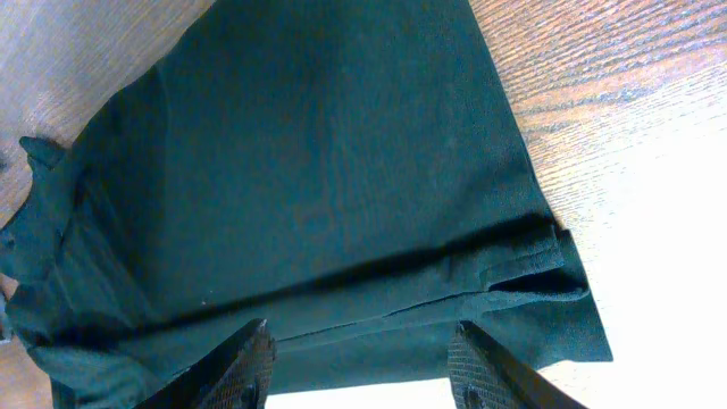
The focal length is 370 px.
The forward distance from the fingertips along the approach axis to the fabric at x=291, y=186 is 17.7 cm.
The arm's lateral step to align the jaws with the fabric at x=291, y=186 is 5.1 cm to the left.
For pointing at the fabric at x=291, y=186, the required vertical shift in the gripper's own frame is down.
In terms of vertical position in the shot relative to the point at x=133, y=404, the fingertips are further up.
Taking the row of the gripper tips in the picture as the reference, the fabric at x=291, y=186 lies above it.
